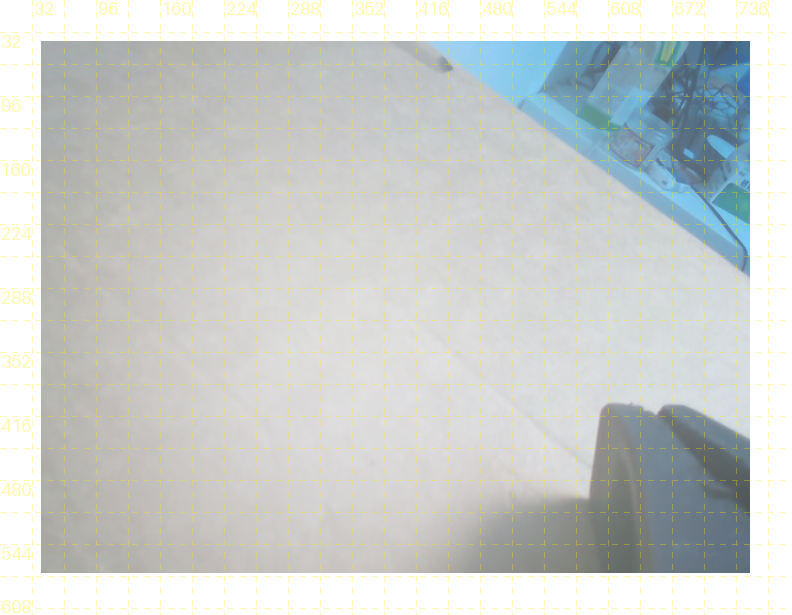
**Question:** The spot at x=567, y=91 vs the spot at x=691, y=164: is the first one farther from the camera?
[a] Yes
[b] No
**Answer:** a

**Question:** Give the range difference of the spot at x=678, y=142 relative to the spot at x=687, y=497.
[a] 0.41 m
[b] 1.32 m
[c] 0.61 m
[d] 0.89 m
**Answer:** b

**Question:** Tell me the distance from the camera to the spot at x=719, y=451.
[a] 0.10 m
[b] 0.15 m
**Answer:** a

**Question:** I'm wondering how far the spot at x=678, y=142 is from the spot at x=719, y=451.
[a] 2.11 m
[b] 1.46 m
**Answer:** b

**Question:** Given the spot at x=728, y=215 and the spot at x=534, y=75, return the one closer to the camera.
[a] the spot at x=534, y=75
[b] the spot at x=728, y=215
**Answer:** b

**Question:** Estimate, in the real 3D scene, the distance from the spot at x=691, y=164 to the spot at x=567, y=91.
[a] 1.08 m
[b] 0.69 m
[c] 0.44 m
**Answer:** c

